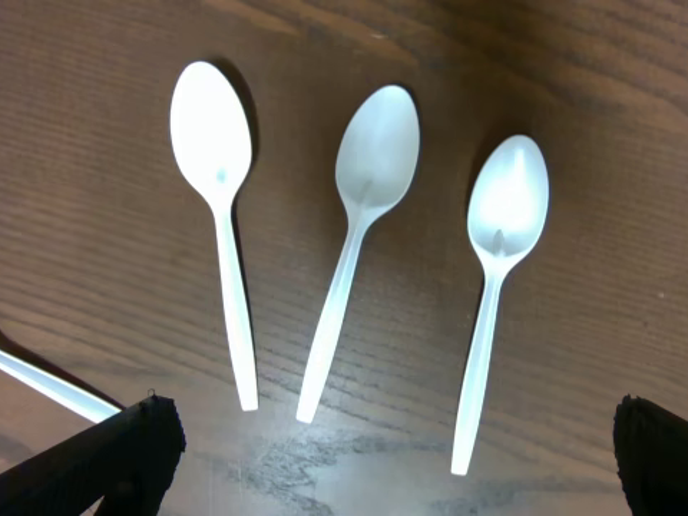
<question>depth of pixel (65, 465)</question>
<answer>70 mm.</answer>
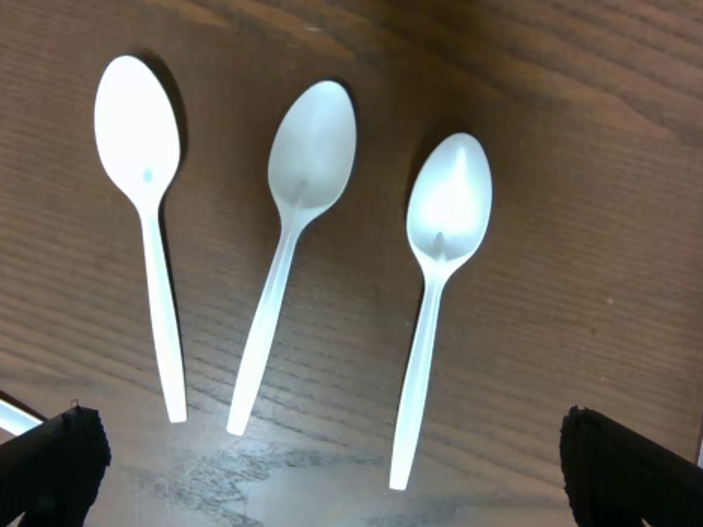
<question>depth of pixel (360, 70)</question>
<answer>233 mm.</answer>
